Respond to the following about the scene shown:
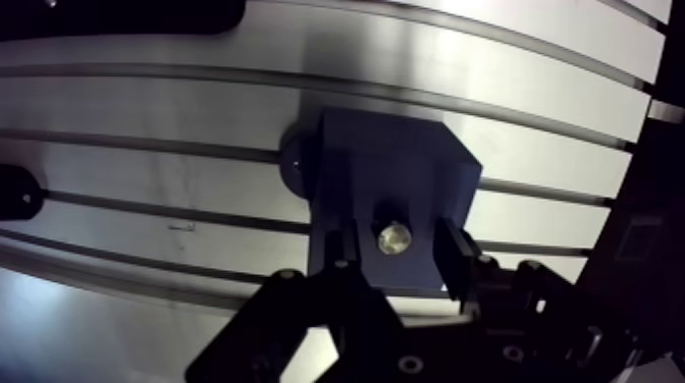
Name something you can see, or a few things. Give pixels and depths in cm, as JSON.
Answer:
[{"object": "blue block", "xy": [387, 163], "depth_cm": 17.1}]

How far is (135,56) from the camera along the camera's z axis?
21.0 cm

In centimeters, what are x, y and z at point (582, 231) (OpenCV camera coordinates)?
(21.0, 3.0, 27.3)

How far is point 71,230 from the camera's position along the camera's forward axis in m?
0.269

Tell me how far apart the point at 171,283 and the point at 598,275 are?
1.964m

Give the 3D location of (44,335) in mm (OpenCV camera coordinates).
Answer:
(-301, 149, 315)

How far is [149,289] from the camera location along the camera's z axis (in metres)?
0.293

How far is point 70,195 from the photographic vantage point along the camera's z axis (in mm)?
260

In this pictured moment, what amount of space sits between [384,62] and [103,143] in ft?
0.642

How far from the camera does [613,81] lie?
0.216m

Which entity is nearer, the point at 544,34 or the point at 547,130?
the point at 544,34

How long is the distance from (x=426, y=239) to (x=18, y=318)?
41.2 cm

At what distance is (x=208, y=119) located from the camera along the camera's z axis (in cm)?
23.1

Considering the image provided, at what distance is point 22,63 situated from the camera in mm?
204

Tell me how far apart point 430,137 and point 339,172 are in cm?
6.1

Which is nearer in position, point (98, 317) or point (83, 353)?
point (98, 317)

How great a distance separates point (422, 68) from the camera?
0.713 ft

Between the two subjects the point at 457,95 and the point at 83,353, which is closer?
the point at 457,95
